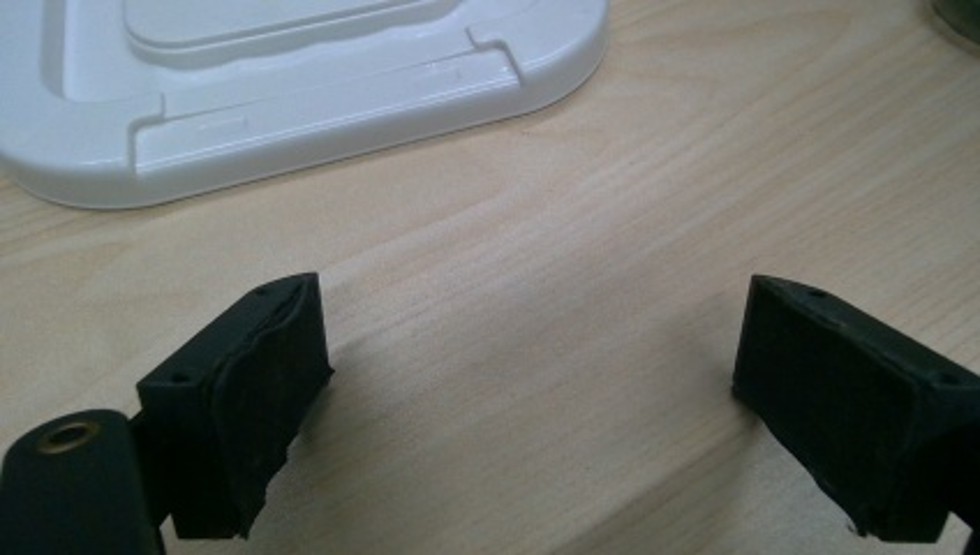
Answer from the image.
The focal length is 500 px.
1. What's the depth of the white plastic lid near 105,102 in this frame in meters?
0.121 m.
